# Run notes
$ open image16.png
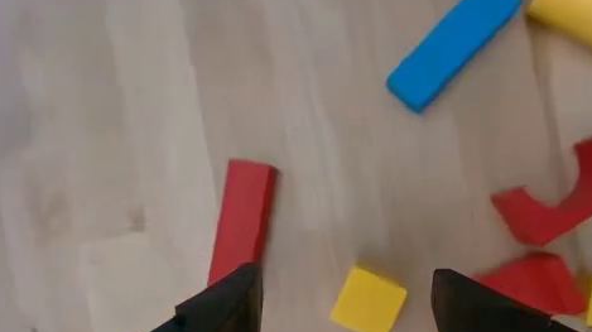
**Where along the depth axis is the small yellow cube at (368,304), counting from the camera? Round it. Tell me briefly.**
Somewhere near 20 cm.

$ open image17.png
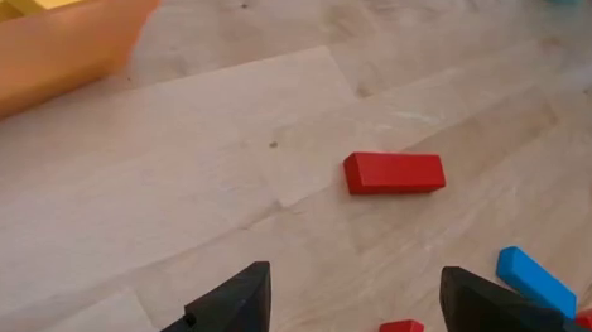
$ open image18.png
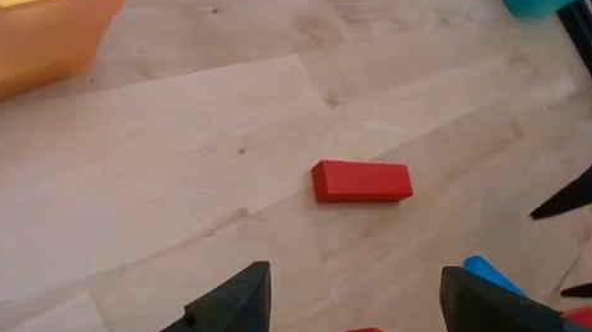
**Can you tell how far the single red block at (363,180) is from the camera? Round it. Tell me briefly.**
Estimated at 28 cm.

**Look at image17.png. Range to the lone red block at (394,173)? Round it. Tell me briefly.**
The camera is 28 cm from the lone red block at (394,173).

